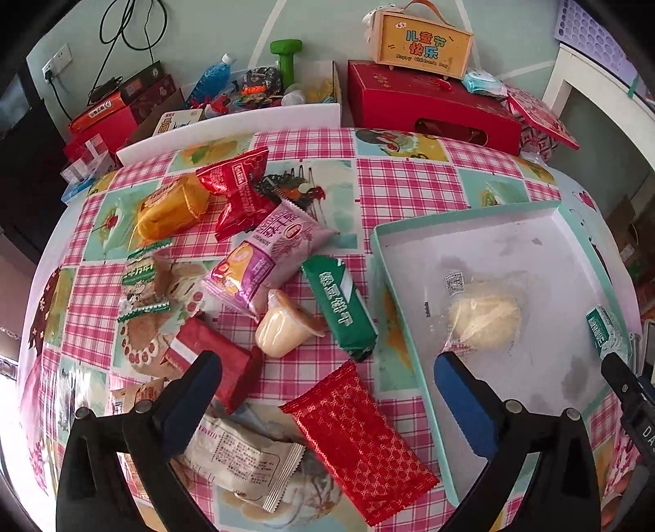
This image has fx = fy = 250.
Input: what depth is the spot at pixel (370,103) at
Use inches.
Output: 12.8
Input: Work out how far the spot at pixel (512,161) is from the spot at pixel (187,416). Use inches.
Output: 18.0
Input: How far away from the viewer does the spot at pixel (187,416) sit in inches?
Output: 2.8
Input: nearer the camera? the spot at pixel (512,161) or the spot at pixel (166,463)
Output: spot at pixel (166,463)
